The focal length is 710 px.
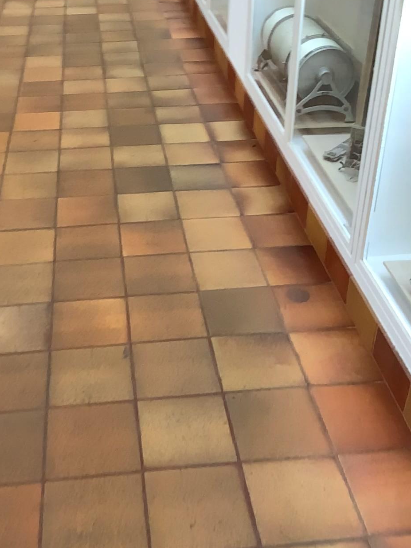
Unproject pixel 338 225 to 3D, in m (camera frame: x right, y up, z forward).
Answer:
(0.46, 0.17, 2.48)

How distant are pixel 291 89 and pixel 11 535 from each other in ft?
7.36

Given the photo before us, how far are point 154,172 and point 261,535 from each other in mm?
1885

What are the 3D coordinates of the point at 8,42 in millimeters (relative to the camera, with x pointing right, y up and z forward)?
(-1358, 1596, 4757)

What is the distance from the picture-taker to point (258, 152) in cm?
343

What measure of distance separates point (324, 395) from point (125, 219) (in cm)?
118

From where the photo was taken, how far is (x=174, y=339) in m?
2.28

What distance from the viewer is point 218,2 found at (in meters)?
4.65

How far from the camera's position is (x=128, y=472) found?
1.85m

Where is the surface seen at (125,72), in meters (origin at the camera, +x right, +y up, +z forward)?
(-0.49, 1.24, 4.30)

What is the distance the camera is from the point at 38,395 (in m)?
2.06

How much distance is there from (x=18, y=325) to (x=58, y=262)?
371 mm

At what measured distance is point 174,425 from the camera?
78.0 inches

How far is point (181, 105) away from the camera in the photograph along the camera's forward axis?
153 inches

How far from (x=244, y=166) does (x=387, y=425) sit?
1618 mm

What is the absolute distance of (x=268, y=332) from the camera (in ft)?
7.59

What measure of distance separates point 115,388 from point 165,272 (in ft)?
1.97

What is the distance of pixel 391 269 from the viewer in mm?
2274
